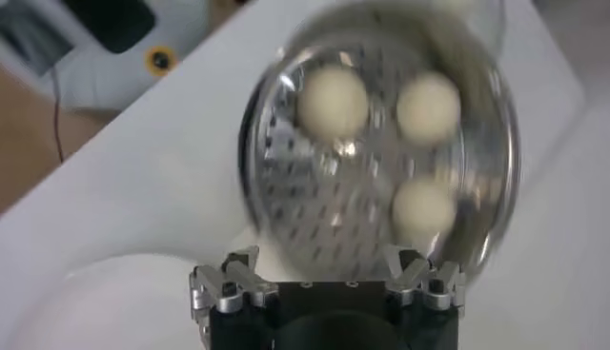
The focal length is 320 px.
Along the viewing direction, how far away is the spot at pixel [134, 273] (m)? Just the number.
0.408
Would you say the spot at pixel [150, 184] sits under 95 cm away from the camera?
yep
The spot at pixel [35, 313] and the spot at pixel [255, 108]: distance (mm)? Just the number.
372
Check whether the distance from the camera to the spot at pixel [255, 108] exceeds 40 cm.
nope
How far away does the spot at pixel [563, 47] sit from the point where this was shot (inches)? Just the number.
26.7
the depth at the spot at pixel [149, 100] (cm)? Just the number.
42.4
